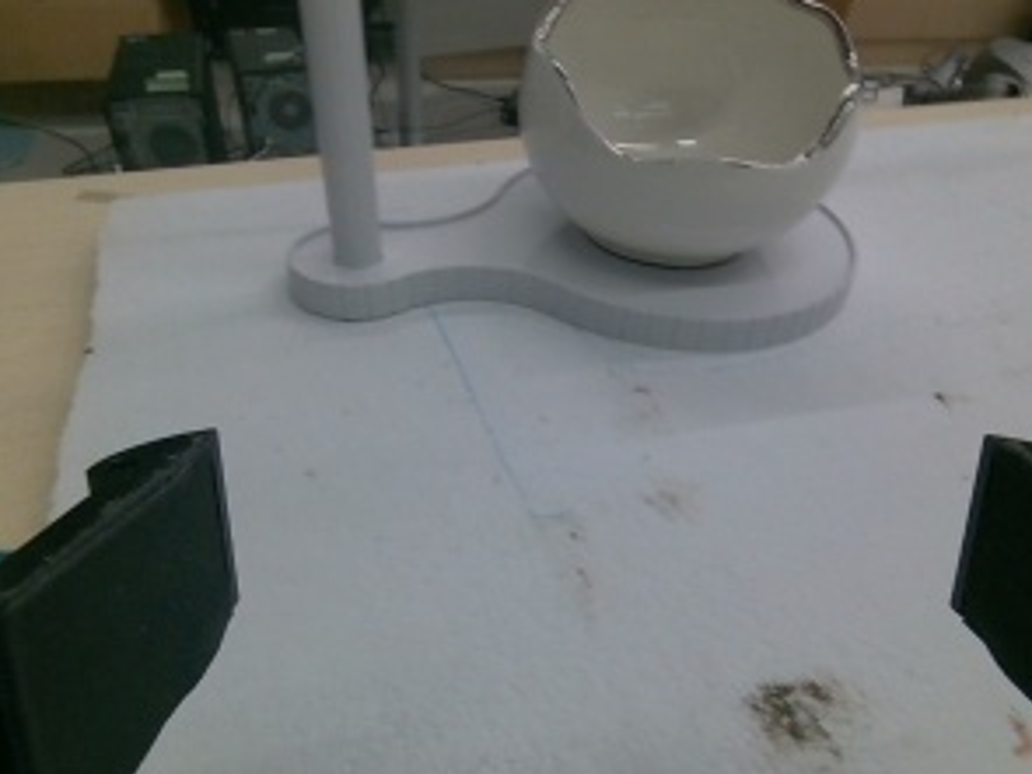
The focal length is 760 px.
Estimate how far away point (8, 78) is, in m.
1.99
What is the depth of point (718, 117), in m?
0.35
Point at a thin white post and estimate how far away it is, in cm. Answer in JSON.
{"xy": [344, 183], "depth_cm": 29.2}
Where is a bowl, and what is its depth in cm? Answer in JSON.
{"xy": [690, 96], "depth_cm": 35.4}
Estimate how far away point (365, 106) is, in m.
0.28
